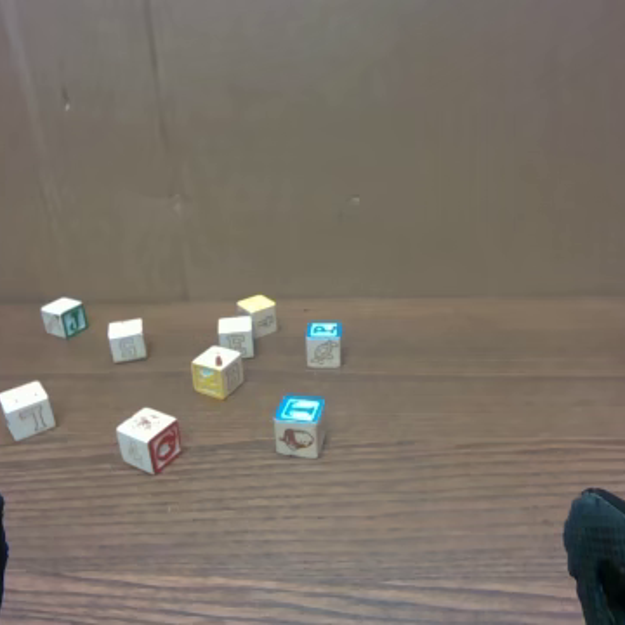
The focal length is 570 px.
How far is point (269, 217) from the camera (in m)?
0.610
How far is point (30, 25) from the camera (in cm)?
54.6
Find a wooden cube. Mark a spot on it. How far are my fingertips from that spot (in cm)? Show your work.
Where the fingertips would meet: pixel (297, 517), depth ≈ 9.5 cm
Wooden cube: pixel (148, 433), depth ≈ 37.8 cm
Forward = object depth - fingertip depth = 37.8 - 9.5 = 28.3 cm
Right of the fingertips ≈ -10.1 cm
Down from the fingertips ≈ 4.8 cm
Total distance = √(forward² + right² + down²) = √(28.3² + (-10.1)² + 4.8²) = 30.4 cm
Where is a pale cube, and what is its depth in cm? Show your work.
Location: (23, 401)
Opposite edges: (19, 386), (34, 432)
Size in pixels = √((34 - 19)² + (432 - 386)²) = 48 px
True size ≈ 3.7 cm
Depth = focal length · true size / size in pixels = 570 · 3.7 / 48 = 43.9 cm
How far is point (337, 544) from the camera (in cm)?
32.1
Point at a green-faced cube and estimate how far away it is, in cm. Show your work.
Location: (63, 313)
Opposite edges: (46, 327), (83, 308)
Size in pixels = √((83 - 46)² + (327 - 308)²) = 42 px
True size ≈ 4.2 cm
Depth = focal length · true size / size in pixels = 570 · 4.2 / 42 = 57.0 cm
